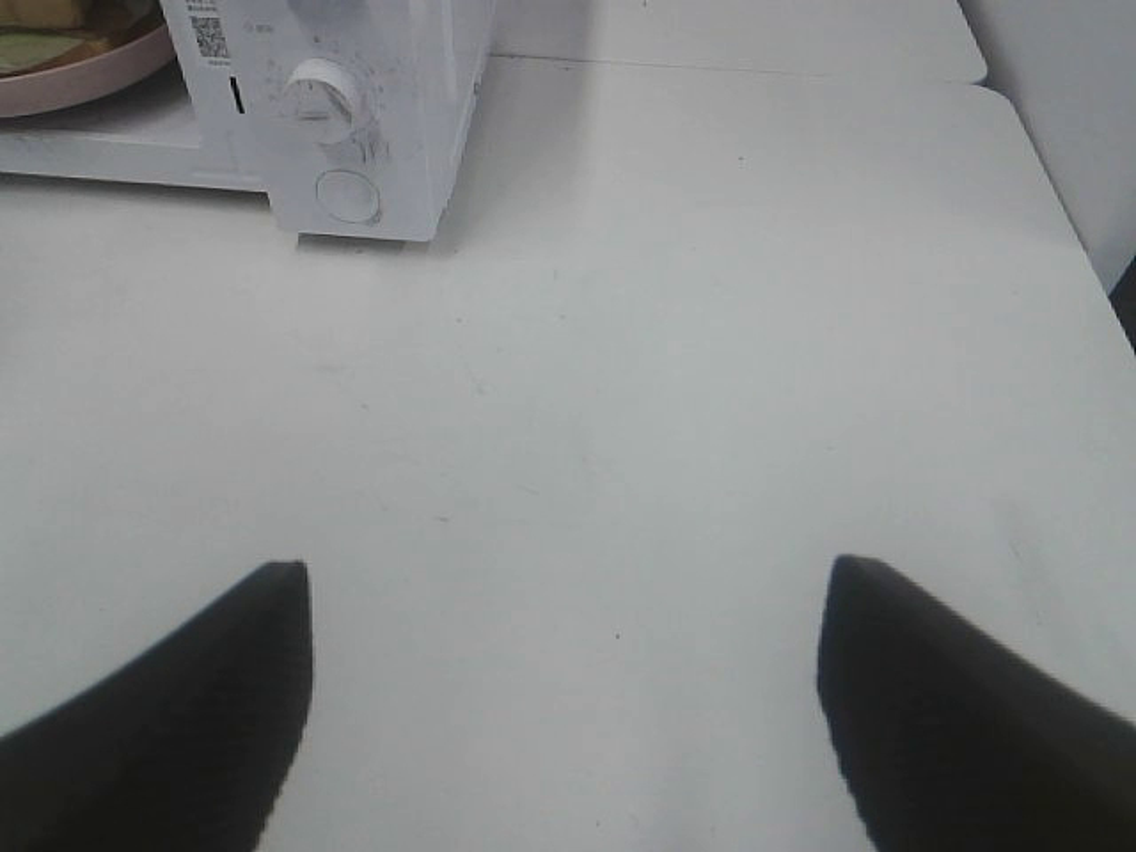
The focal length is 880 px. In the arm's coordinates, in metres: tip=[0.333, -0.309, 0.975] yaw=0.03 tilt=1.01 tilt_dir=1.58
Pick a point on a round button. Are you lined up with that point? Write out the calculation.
Round button: at (348, 196)
Where the gripper would land if lowered vertically: below the image
Error right in the image ≈ -0.107 m
Error up in the image ≈ 0.340 m
Image right, in the arm's axes = (cos(yaw), sin(yaw)) = (cos(0.03), sin(0.03)) = (1.000, 0.030)
Image up, in the arm's axes = (-sin(yaw), cos(yaw)) = (-0.030, 1.000)
Move = error right × image right + error up × image up = -0.107 × (1.000, 0.030) + 0.340 × (-0.030, 1.000) = (-0.117, 0.337) m
New position = tip + move = (0.333, -0.309) + (-0.117, 0.337) = (0.216, 0.028) m
Length of the move = √((-0.117)² + 0.337²) = 0.357 m
Lined up (within 0.02 m)? 0.357 ≥ 0.02, so no
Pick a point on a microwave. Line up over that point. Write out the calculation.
Microwave: at (322, 105)
Where the gripper would land if lowered vertically: below the image
Error right in the image ≈ -0.109 m
Error up in the image ≈ 0.329 m
Image right, in the arm's axes = (cos(yaw), sin(yaw)) = (cos(0.03), sin(0.03)) = (1.000, 0.030)
Image up, in the arm's axes = (-sin(yaw), cos(yaw)) = (-0.030, 1.000)
Move = error right × image right + error up × image up = -0.109 × (1.000, 0.030) + 0.329 × (-0.030, 1.000) = (-0.119, 0.326) m
New position = tip + move = (0.333, -0.309) + (-0.119, 0.326) = (0.214, 0.017) m
Length of the move = √((-0.119)² + 0.326²) = 0.347 m
Lined up before moving (within 0.02 m)? 0.347 ≥ 0.02, so no
